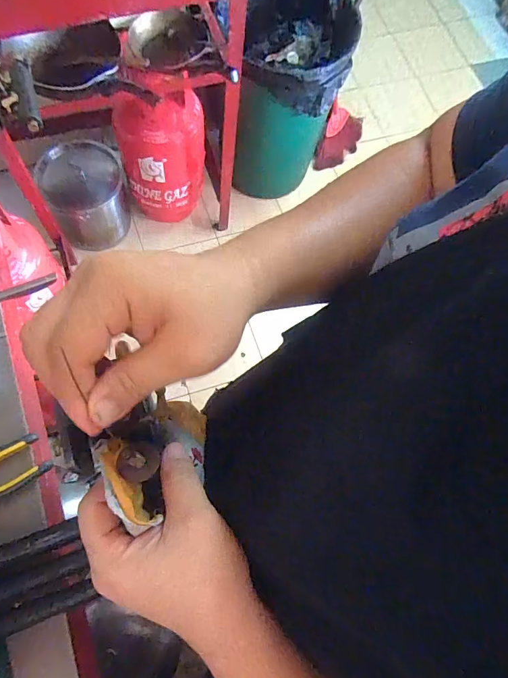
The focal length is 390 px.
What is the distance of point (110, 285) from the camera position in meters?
0.19

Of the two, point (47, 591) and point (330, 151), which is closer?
point (47, 591)

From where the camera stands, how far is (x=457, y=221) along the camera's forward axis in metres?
0.20

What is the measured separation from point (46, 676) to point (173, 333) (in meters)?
0.50

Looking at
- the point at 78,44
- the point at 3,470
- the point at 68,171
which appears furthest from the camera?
the point at 68,171

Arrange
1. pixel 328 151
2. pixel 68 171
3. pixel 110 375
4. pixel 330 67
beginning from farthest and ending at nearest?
pixel 328 151 > pixel 68 171 > pixel 330 67 > pixel 110 375

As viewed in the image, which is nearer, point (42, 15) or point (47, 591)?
point (47, 591)

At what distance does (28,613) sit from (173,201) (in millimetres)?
1484

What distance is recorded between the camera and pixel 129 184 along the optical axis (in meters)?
1.62

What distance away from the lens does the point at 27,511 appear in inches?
18.32

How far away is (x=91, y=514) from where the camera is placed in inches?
8.93

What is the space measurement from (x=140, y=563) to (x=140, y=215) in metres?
1.66

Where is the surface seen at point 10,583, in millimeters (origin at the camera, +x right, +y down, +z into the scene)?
(-281, 282, 392)

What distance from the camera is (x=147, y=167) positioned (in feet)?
4.74

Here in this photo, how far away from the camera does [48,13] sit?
93.3 centimetres

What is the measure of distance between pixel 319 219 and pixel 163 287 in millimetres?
153

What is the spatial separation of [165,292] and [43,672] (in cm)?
51.6

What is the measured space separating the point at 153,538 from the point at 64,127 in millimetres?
1831

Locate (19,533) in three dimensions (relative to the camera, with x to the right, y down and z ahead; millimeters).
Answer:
(-298, 247, 442)

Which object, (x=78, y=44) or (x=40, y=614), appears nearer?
(x=40, y=614)

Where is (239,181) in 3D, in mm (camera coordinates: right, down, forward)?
(-81, -656, 1832)

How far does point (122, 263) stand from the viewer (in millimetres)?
195

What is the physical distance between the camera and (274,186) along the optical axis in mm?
1938
